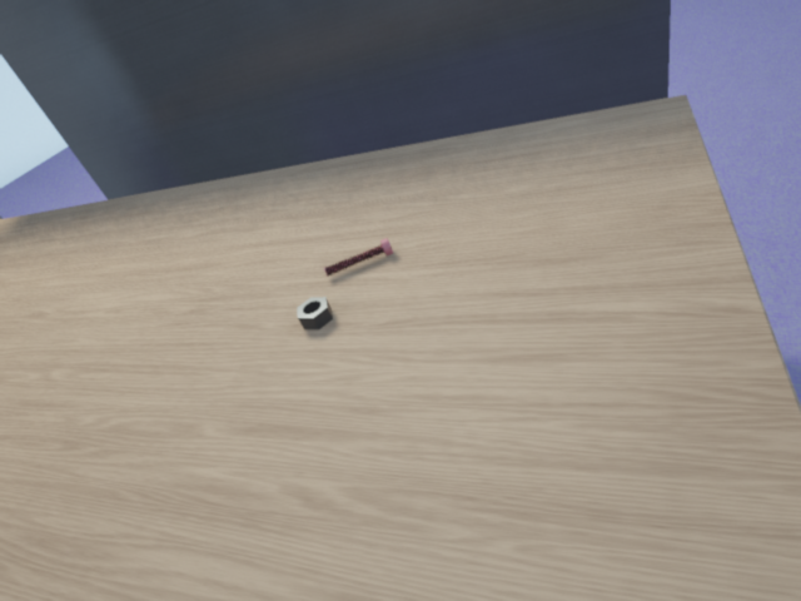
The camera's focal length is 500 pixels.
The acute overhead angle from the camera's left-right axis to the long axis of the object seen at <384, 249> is 15°.
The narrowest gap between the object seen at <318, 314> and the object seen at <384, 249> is 3.8 cm.
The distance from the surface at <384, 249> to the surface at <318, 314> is 9.3 cm.
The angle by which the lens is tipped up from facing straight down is 53°.
